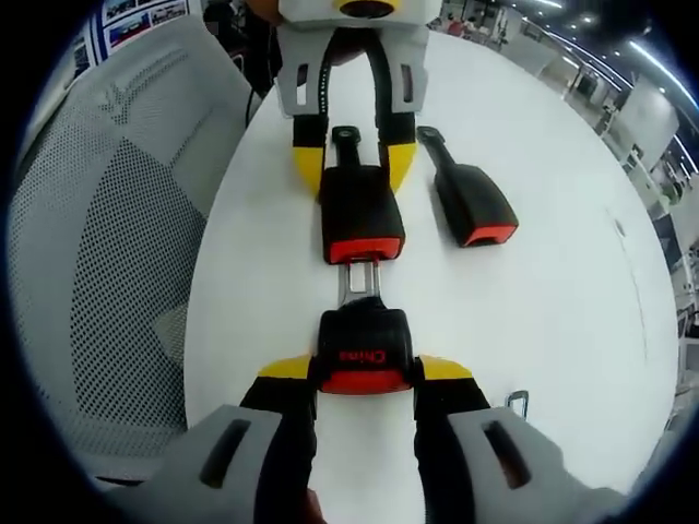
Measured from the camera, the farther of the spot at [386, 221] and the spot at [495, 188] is the spot at [495, 188].
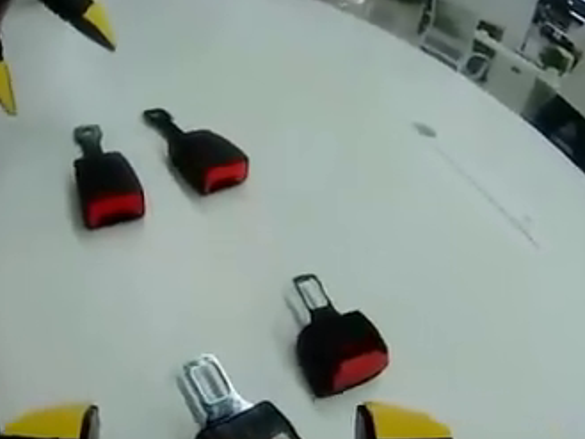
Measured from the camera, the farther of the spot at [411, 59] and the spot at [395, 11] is the spot at [395, 11].
